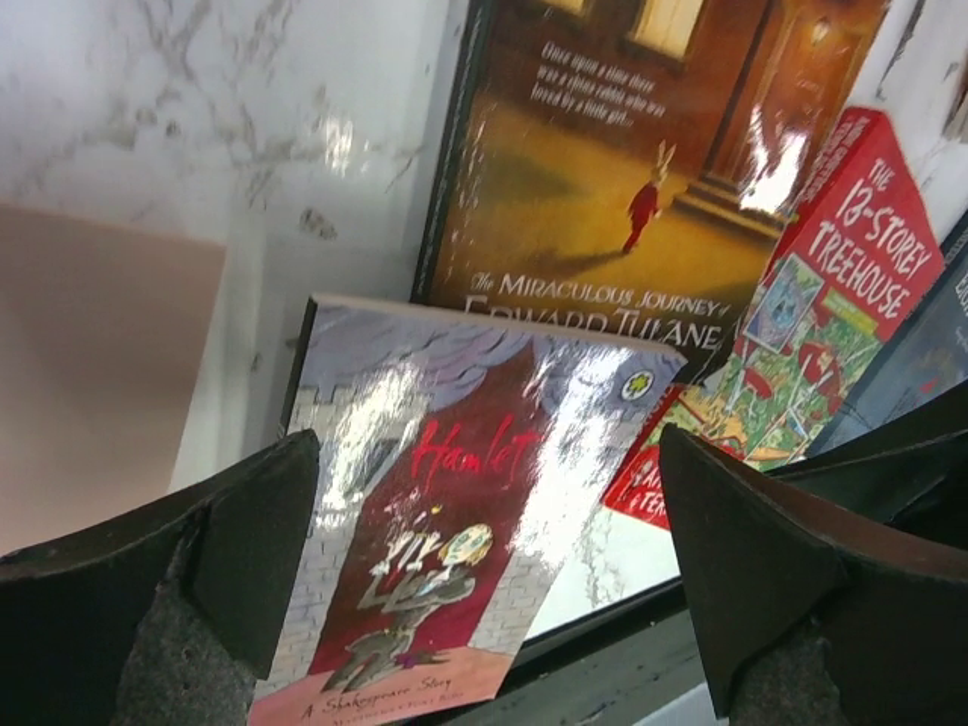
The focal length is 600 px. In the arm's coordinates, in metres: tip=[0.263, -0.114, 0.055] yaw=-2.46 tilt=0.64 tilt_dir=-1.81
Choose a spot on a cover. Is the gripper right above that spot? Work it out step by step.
Cover: pixel (632, 139)
Spot straight below the gripper: (433, 384)
Offset right in the image ≈ 0.067 m
Offset up in the image ≈ 0.062 m
Image right, in the arm's axes = (cos(yaw), sin(yaw)) = (cos(-2.46), sin(-2.46)) = (-0.777, -0.630)
Image up, in the arm's axes = (-sin(yaw), cos(yaw)) = (0.630, -0.777)
Move = offset right × image right + offset up × image up = 0.067 × (-0.777, -0.630) + 0.062 × (0.630, -0.777) = (-0.013, -0.090) m
New position = tip + move = (0.263, -0.114) + (-0.013, -0.090) = (0.250, -0.204) m
Distance to move = √((-0.013)² + (-0.090)²) = 0.091 m
Lined up (within 0.02 m)? 0.091 ≥ 0.02, so no
